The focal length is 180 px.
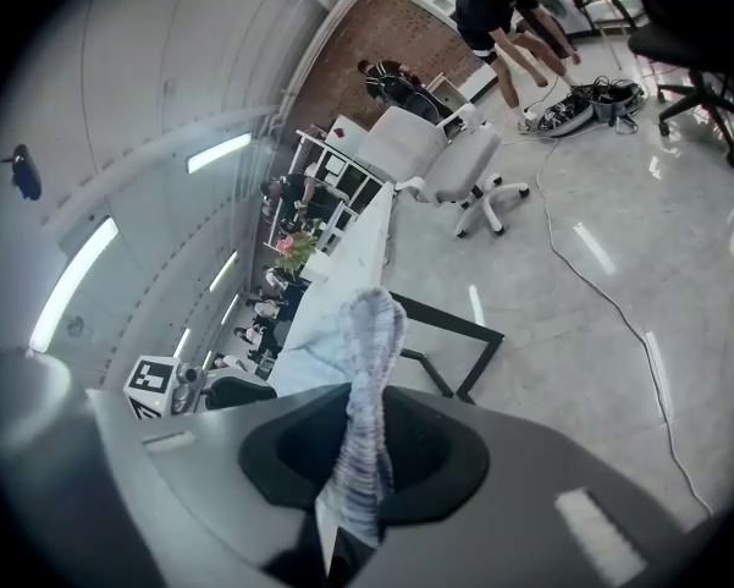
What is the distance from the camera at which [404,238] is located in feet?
6.434

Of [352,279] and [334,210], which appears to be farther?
[334,210]

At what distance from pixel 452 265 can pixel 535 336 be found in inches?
27.54

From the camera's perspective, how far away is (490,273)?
869mm

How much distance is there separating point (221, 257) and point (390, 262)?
14.709ft

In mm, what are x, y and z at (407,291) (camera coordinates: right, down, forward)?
(334, -20, 1497)

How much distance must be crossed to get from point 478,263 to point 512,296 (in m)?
0.317

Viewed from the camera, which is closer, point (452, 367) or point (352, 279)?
point (352, 279)

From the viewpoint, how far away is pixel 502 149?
1060 mm

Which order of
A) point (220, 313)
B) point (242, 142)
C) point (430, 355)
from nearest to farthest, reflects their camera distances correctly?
point (430, 355) < point (242, 142) < point (220, 313)

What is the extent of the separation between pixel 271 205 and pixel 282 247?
13.419 feet

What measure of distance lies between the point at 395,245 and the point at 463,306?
137.9 centimetres

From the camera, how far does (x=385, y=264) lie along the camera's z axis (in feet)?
7.017

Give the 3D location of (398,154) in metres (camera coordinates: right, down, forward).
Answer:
(0.185, -0.831, 0.933)

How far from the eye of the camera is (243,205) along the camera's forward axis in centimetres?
363.7

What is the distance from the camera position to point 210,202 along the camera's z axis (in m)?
2.496

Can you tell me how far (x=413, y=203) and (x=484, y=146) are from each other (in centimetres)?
163.7

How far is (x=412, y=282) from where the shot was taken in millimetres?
1492

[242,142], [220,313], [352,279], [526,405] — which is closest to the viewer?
[352,279]

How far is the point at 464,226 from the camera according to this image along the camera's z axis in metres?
1.133

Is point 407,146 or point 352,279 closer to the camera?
point 352,279

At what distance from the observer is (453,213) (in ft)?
4.515

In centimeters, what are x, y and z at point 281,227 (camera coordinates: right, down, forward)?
(-95.2, -73.2, 188.0)
